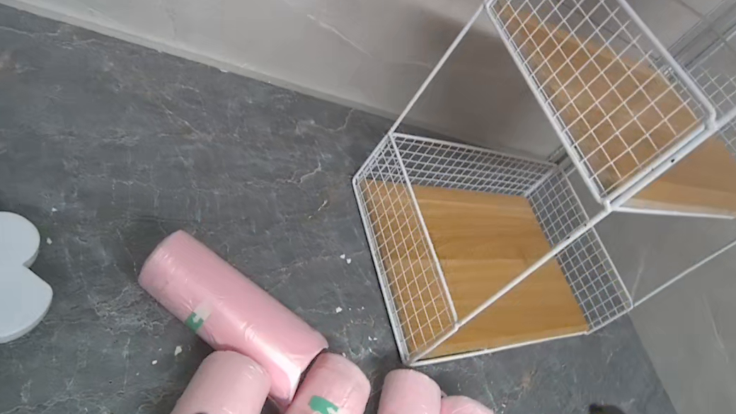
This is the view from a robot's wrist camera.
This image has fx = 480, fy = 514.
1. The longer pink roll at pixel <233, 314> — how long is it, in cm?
about 12.8 cm
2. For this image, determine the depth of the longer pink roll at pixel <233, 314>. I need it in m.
about 0.328 m
